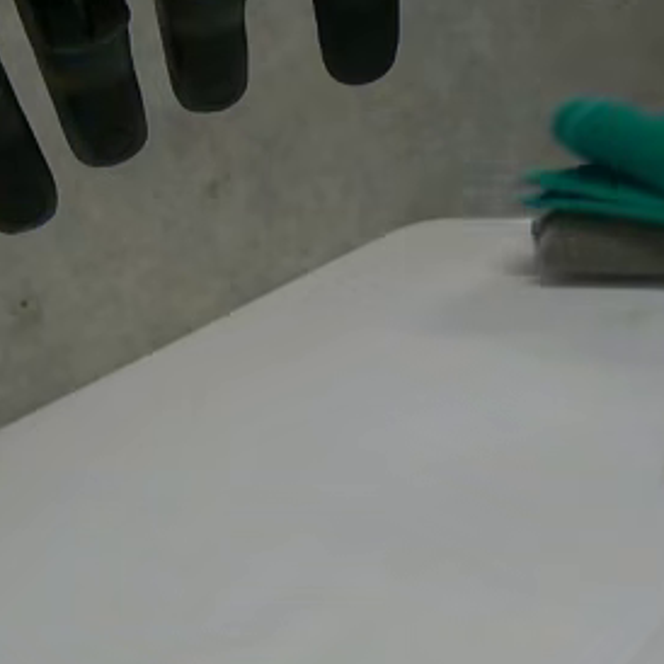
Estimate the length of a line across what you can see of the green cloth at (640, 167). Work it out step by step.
Physical size ≈ 6.7 cm
Edges: (638, 219), (643, 113)
Apparent size = √((643 − 638)² + (219 − 113)²) = 106 px
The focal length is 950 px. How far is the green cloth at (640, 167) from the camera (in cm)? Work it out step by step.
Distance from the camera = focal length × physical size ÷ apparent size = 950 × 6.7 ÷ 106 = 60.0 cm
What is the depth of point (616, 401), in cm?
50.3
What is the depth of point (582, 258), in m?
0.655
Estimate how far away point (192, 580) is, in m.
0.435
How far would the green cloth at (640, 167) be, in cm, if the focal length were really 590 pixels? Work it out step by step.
Distance from the camera = focal length × physical size ÷ apparent size = 590 × 6.7 ÷ 106 = 37.3 cm
